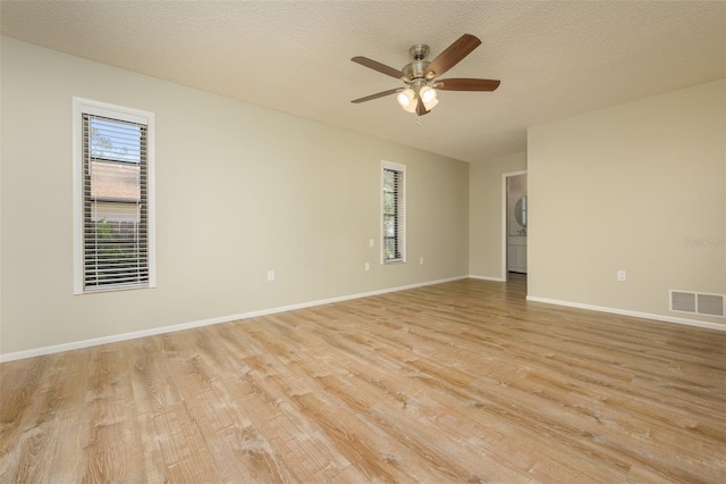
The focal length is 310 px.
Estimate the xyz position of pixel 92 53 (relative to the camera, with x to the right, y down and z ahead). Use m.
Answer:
(-2.50, -1.73, 2.82)

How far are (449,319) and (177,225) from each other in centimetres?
337

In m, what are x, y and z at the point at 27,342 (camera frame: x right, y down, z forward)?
(-2.91, 0.87, 2.65)

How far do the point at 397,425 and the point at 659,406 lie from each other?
1645mm

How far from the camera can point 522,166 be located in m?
6.37

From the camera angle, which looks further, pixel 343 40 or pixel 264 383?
pixel 343 40

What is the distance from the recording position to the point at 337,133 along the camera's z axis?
480 centimetres

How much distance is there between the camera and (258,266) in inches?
158

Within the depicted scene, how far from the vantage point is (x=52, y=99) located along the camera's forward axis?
9.06 ft

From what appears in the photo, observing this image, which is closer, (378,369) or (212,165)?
(378,369)

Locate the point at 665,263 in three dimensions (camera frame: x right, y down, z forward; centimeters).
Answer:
(367, 25, 371)

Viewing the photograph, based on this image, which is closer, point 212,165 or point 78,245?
point 78,245

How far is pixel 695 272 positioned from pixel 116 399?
5.69 m

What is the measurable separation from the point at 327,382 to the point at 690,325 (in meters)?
4.25

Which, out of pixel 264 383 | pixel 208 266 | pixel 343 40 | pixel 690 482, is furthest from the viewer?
pixel 208 266

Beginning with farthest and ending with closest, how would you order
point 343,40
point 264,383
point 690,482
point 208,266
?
1. point 208,266
2. point 343,40
3. point 264,383
4. point 690,482

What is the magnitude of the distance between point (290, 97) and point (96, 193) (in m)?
2.26

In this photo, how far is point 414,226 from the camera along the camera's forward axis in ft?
19.9

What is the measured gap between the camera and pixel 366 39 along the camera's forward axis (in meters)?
2.59

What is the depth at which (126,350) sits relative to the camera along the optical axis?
2.81m

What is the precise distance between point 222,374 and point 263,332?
3.28ft

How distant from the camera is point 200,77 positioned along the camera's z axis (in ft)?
10.7

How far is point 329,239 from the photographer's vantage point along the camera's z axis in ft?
15.5
